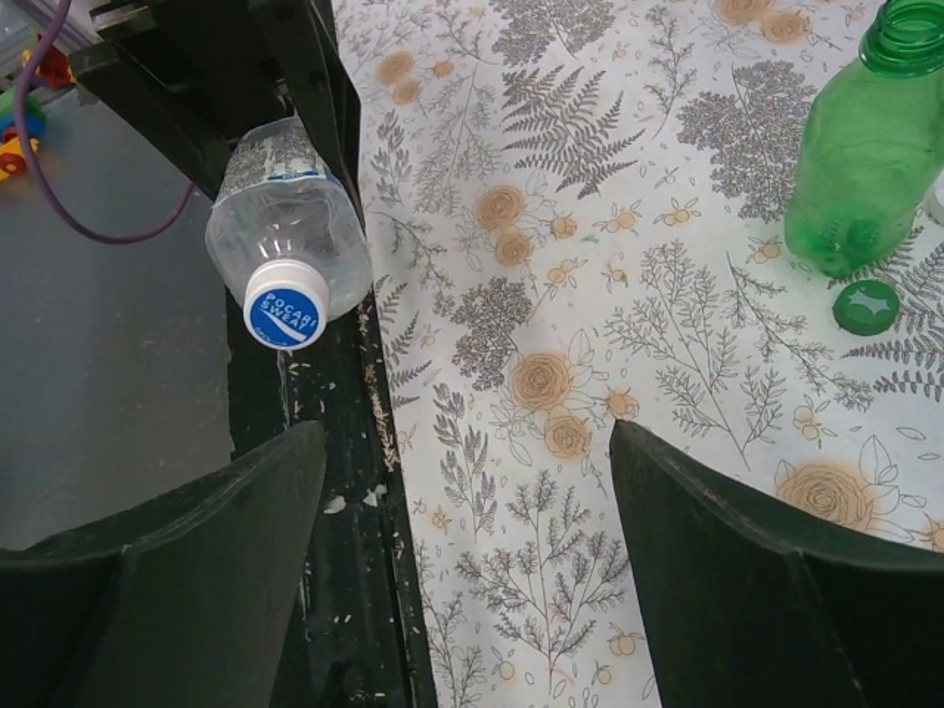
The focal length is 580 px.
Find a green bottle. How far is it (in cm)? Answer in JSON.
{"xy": [873, 139], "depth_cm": 24.2}
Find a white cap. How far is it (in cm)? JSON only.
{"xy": [286, 294], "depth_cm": 20.7}
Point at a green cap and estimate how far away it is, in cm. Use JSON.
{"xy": [866, 309], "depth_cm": 31.4}
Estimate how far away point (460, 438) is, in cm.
38.7
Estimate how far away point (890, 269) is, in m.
0.328
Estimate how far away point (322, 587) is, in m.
0.389
